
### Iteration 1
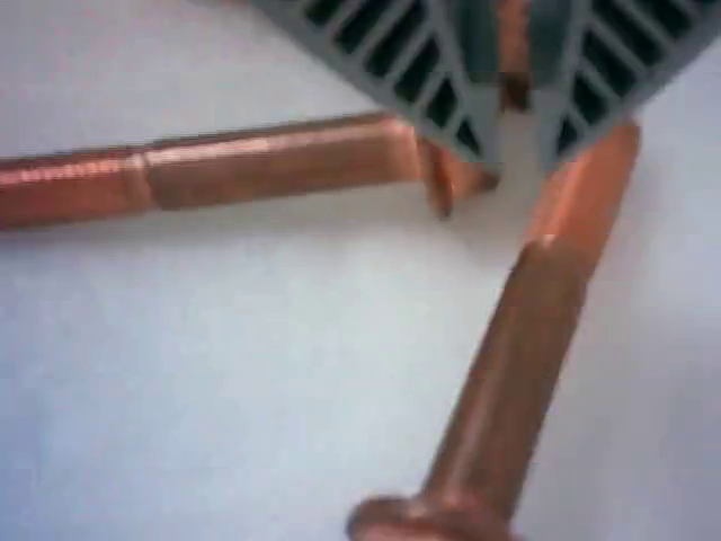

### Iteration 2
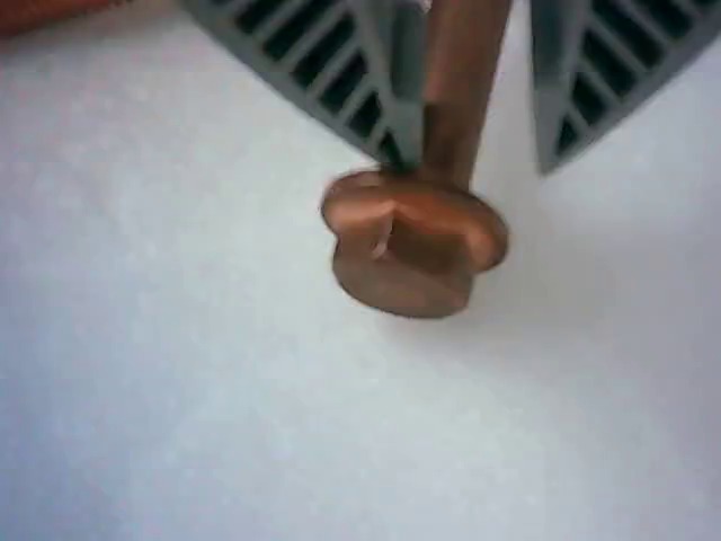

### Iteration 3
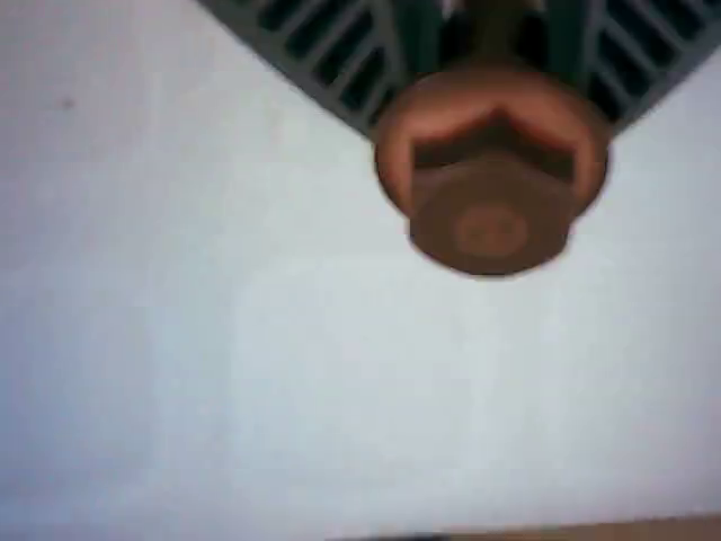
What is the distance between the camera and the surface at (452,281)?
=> From the lens, the surface at (452,281) is about 24.8 cm away.
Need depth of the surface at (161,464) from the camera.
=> The distance between the lens and the surface at (161,464) is 27.6 cm.
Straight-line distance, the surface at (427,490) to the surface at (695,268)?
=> Between the surface at (427,490) and the surface at (695,268), the distance is 16.8 cm.
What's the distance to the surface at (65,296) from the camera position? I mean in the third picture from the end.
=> The camera depth at the surface at (65,296) is 16.7 cm.
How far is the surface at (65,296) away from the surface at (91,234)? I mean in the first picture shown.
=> From the surface at (65,296) to the surface at (91,234) it is 2.7 cm.
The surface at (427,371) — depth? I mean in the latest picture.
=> The estimated depth of the surface at (427,371) from the camera is 25.6 cm.
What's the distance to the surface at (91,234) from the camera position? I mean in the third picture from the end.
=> The surface at (91,234) lies at roughly 15.5 cm from the camera.
